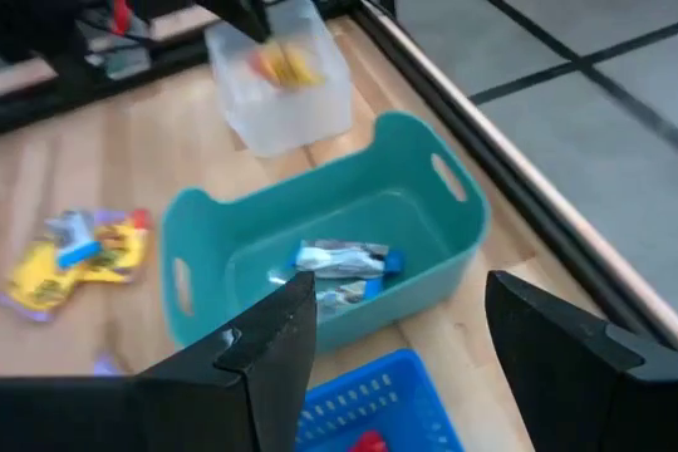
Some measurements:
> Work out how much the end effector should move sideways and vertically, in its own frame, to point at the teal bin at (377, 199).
0.8 centimetres to the left, 5.0 centimetres down
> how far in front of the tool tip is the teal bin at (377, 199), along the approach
25.2 centimetres
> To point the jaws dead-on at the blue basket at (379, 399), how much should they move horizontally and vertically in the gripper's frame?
0.7 centimetres to the left, 13.3 centimetres down
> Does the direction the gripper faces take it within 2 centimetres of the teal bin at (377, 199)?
no
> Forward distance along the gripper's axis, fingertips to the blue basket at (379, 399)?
10.1 centimetres
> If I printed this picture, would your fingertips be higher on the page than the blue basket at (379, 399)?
yes
